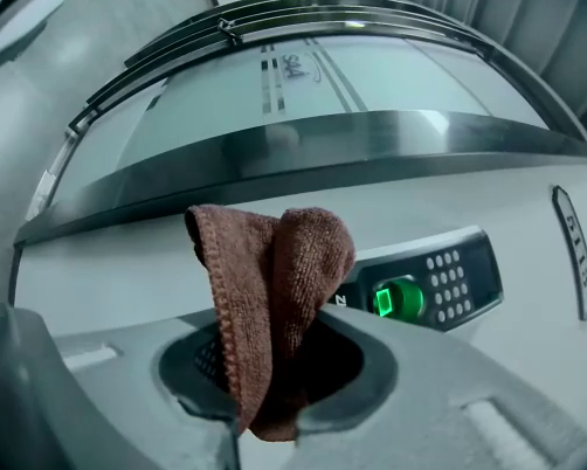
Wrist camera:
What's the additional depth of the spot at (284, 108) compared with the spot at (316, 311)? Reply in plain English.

23.5cm.

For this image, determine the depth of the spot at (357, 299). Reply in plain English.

The depth is 11.6cm.

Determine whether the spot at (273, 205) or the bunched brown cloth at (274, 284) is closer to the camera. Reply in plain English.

The bunched brown cloth at (274, 284) is nearer.

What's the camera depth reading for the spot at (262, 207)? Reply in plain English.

Roughly 17.8cm from the viewpoint.

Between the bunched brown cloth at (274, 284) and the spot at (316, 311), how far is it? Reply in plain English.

I get 2.3cm.

